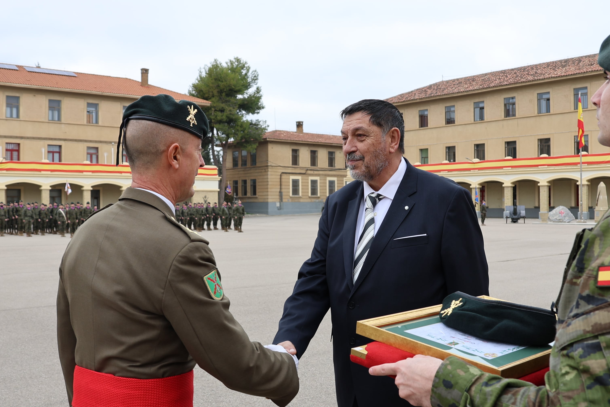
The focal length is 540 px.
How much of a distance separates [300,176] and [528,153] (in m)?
23.4

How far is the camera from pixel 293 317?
105 inches

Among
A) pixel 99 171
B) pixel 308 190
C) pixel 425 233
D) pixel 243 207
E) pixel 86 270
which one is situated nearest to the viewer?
pixel 86 270

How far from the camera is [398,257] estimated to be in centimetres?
255

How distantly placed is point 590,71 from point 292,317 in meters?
43.1

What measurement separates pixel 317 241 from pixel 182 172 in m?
1.08

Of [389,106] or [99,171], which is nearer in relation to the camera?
[389,106]

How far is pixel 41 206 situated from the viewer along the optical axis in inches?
1165

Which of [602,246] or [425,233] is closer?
[602,246]

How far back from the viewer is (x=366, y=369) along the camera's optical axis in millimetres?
2435

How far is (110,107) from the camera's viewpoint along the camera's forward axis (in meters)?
45.6

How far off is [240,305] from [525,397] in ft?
22.4

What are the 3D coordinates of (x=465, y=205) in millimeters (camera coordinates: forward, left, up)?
(2656, -787, -9)

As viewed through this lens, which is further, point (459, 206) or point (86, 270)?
point (459, 206)

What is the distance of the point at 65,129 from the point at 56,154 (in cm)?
210

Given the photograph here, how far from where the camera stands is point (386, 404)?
237 centimetres

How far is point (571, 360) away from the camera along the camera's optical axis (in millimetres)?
1049

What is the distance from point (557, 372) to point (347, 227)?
172 centimetres

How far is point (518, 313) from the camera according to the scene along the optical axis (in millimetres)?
1485

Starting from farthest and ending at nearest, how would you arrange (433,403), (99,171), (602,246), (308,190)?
(308,190) > (99,171) > (433,403) > (602,246)

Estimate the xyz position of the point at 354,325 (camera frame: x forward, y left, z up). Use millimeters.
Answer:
(2560, -235, -578)

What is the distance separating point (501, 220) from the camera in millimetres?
40992

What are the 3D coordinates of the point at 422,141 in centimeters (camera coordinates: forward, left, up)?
(5014, -1081, 574)
